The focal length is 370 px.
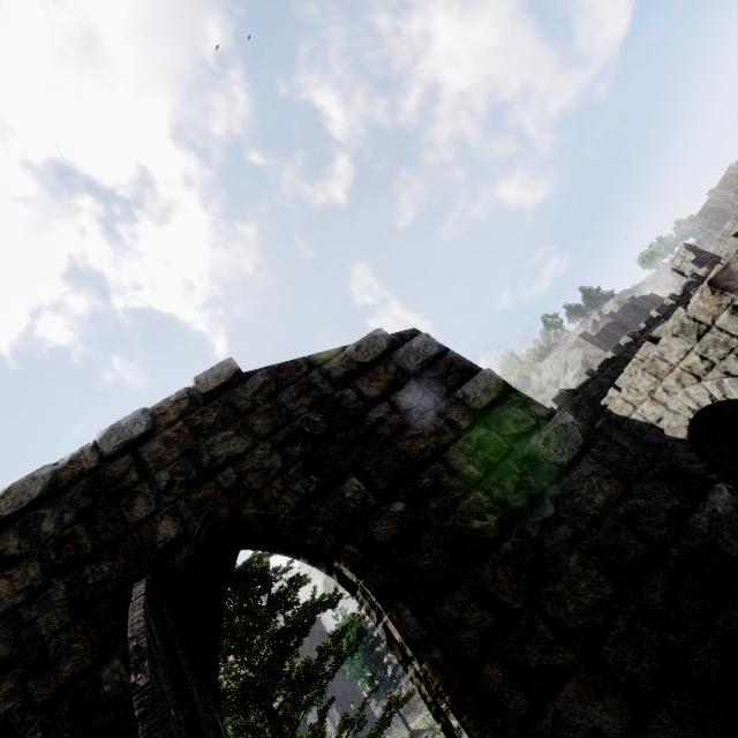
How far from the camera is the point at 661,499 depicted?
3463 millimetres

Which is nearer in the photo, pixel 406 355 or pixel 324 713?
pixel 406 355

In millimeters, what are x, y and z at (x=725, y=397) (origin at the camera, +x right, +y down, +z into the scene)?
(7042, 557, 7281)

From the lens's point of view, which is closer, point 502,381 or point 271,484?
point 271,484

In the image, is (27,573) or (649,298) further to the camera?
(649,298)

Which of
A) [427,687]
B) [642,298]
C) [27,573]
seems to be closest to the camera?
[427,687]

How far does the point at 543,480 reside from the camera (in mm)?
3680

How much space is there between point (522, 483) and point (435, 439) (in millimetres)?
961

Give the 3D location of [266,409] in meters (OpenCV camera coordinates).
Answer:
(-1.25, 0.50, 4.52)

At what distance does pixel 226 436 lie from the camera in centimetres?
435

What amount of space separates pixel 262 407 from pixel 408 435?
183 centimetres

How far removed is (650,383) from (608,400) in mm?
1659

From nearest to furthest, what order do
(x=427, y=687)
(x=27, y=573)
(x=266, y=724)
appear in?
1. (x=427, y=687)
2. (x=27, y=573)
3. (x=266, y=724)

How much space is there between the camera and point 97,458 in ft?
14.3

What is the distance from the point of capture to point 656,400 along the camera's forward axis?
8664 millimetres

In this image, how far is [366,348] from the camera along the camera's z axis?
16.0 ft

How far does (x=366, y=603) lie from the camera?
339cm

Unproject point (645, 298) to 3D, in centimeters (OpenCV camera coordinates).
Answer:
(3193, -820, 4266)

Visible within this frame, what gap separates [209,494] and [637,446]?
10.5m

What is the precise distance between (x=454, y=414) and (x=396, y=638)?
2.20 meters

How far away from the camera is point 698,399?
7.75 m

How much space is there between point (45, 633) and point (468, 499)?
4051mm

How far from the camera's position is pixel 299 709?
816 centimetres
